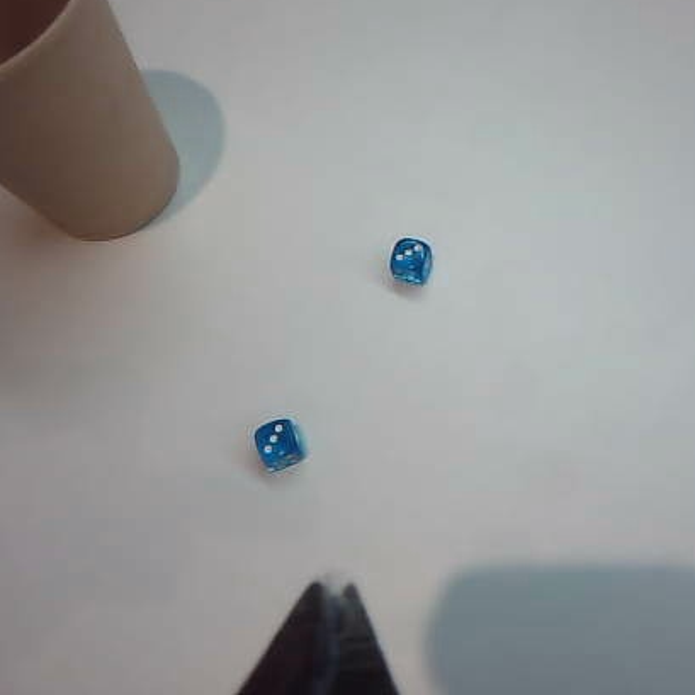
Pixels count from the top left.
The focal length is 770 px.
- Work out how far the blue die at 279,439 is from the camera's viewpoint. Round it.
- 23 cm or so.
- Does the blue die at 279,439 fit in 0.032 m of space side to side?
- Yes.
